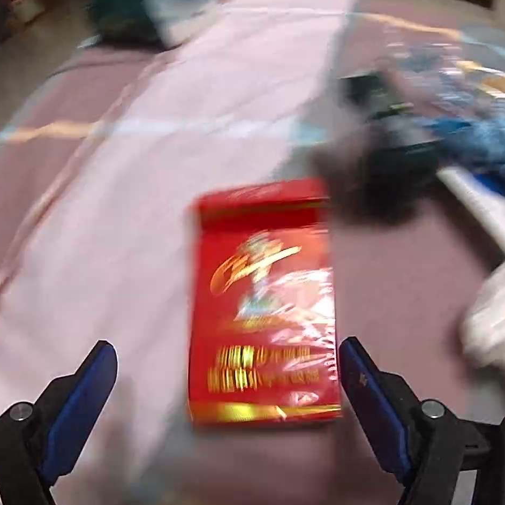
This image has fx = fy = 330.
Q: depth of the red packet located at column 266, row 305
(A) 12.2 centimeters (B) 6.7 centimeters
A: (A)
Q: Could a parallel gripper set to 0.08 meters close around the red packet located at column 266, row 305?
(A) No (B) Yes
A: (B)
